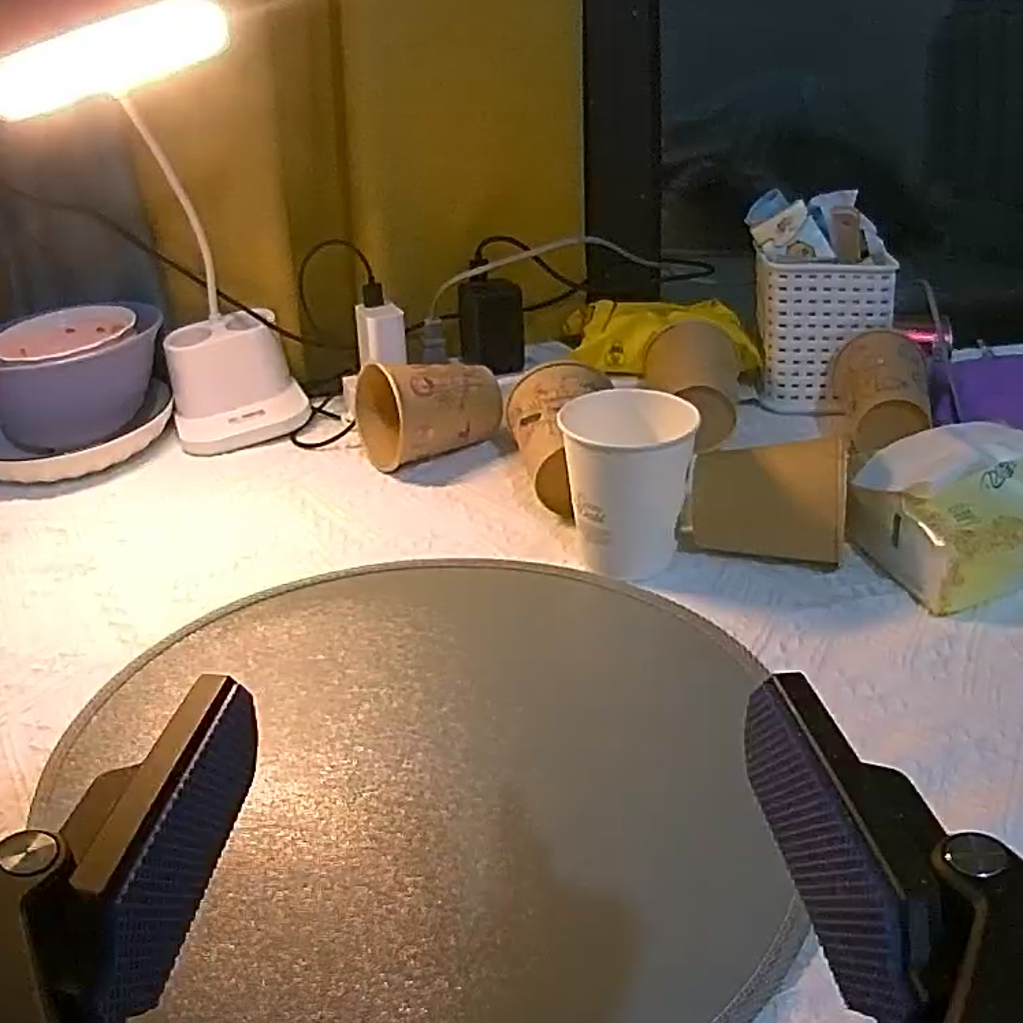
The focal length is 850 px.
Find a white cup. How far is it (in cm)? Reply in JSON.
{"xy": [629, 445], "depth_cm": 38.7}
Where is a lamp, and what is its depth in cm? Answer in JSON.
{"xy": [234, 389], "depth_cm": 61.8}
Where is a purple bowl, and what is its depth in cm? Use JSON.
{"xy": [67, 401], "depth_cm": 53.4}
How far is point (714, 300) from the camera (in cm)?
66.9
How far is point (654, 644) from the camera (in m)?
0.373
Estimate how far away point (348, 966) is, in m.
0.229
